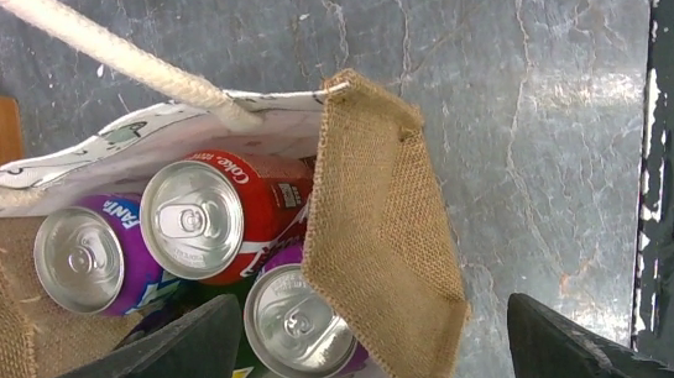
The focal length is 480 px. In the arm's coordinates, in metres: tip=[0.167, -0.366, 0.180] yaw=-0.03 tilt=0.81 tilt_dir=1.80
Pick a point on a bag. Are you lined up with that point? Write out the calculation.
Bag: pixel (380, 258)
Going straight down, the gripper lands at: (434, 248)
Gap right in the image ≈ -0.013 m
Gap up in the image ≈ 0.005 m, ignoring height (the point only appears below the landing spot because of the viewpoint)
Image right, in the arm's axes = (cos(yaw), sin(yaw)) = (cos(-0.03), sin(-0.03)) = (1.000, -0.030)
Image up, in the arm's axes = (-sin(yaw), cos(yaw)) = (0.030, 1.000)
Move = gap right × image right + gap up × image up = -0.013 × (1.000, -0.030) + 0.005 × (0.030, 1.000) = (-0.013, 0.005) m
Goal = tip + move = (0.167, -0.366) + (-0.013, 0.005) = (0.154, -0.361) m
Length of the move = √((-0.013)² + 0.005²) = 0.014 m
Lined up (within 0.02 m)? 0.014 < 0.02, so yes
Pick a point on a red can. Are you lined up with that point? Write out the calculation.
Red can: pixel (218, 209)
Going straight down, the gripper lands at: (434, 248)
Gap right in the image ≈ -0.083 m
Gap up in the image ≈ 0.027 m
Image right, in the arm's axes = (cos(yaw), sin(yaw)) = (cos(-0.03), sin(-0.03)) = (1.000, -0.030)
Image up, in the arm's axes = (-sin(yaw), cos(yaw)) = (0.030, 1.000)
Move = gap right × image right + gap up × image up = -0.083 × (1.000, -0.030) + 0.027 × (0.030, 1.000) = (-0.082, 0.029) m
Goal = tip + move = (0.167, -0.366) + (-0.082, 0.029) = (0.085, -0.337) m
Length of the move = √((-0.082)² + 0.029²) = 0.087 m
Lined up (within 0.02 m)? 0.087 ≥ 0.02, so no
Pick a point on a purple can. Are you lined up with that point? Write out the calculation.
Purple can: pixel (94, 262)
Going straight down, the gripper lands at: (434, 248)
Gap right in the image ≈ -0.153 m
Gap up in the image ≈ 0.000 m
Image right, in the arm's axes = (cos(yaw), sin(yaw)) = (cos(-0.03), sin(-0.03)) = (1.000, -0.030)
Image up, in the arm's axes = (-sin(yaw), cos(yaw)) = (0.030, 1.000)
Move = gap right × image right + gap up × image up = -0.153 × (1.000, -0.030) + 0.000 × (0.030, 1.000) = (-0.153, 0.005) m
Goal = tip + move = (0.167, -0.366) + (-0.153, 0.005) = (0.014, -0.361) m
Length of the move = √((-0.153)² + 0.005²) = 0.153 m
Lined up (within 0.02 m)? 0.153 ≥ 0.02, so no
